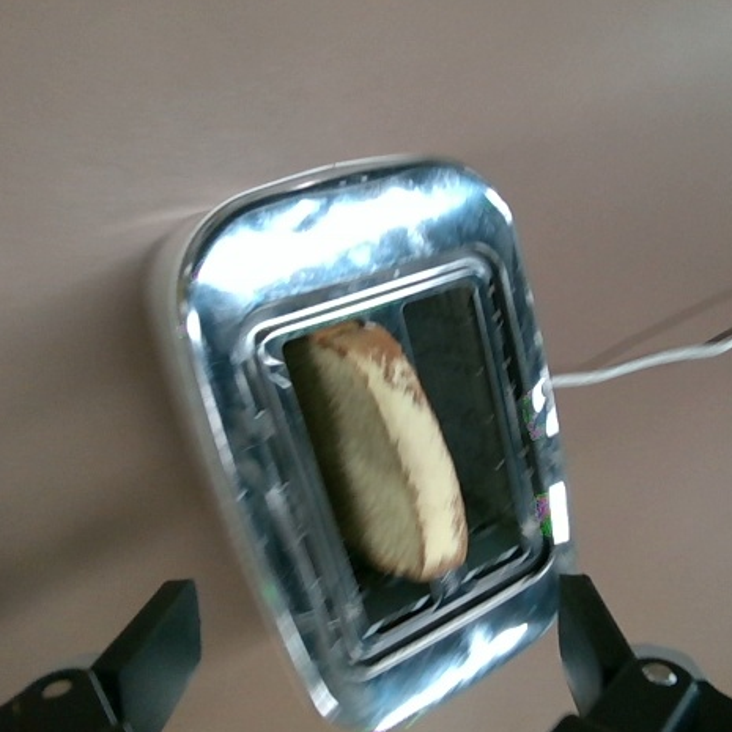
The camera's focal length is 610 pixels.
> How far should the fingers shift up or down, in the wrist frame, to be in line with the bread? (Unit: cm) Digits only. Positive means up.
1.5
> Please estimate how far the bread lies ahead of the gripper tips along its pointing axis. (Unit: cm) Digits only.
6.7
